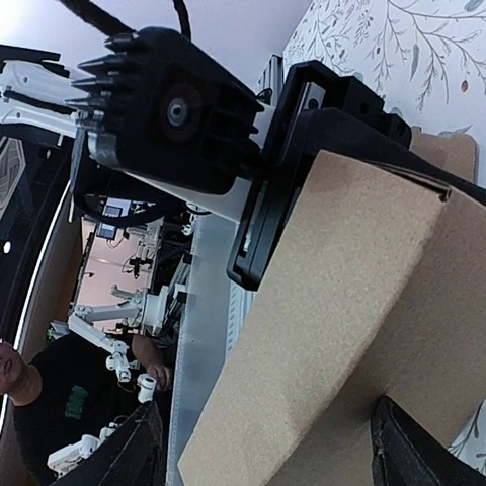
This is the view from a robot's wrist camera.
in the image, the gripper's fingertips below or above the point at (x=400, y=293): below
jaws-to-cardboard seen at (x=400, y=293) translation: 31 mm right, 45 mm up, 0 mm back
